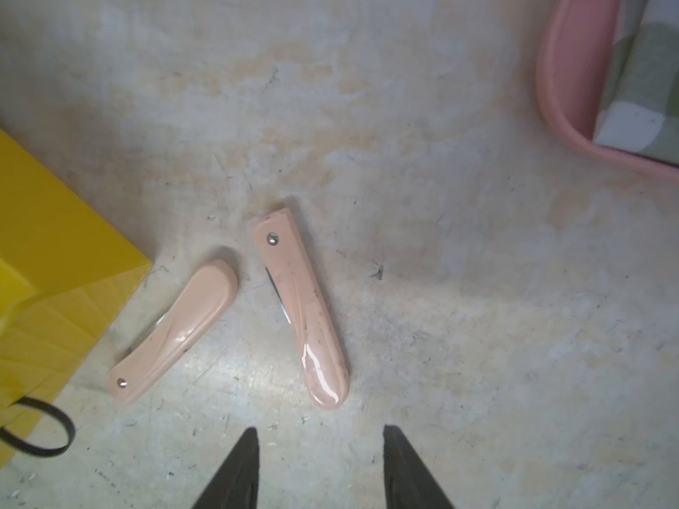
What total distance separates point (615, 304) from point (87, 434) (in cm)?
31.1

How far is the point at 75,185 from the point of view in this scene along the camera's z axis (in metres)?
0.144

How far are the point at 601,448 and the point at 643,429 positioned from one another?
0.023 m

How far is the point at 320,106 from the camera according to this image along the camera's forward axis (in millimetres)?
137

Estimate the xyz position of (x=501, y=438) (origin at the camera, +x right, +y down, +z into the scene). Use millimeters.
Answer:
(91, 97, 162)

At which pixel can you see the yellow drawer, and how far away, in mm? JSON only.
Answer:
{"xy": [32, 230], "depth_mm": 106}

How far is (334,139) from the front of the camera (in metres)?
0.140

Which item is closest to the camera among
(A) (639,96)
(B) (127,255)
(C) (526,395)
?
(A) (639,96)

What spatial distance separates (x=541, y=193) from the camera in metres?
0.142

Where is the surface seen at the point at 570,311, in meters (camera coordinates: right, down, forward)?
(0.117, 0.027, 0.151)

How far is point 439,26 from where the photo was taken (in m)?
0.132

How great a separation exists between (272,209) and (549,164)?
0.436 feet

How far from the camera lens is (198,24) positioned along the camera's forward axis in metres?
0.133

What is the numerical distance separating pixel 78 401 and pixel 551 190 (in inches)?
11.28

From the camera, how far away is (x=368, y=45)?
5.25 inches

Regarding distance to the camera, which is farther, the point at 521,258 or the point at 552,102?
the point at 521,258

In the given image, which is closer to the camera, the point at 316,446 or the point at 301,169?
the point at 301,169

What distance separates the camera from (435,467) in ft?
0.544
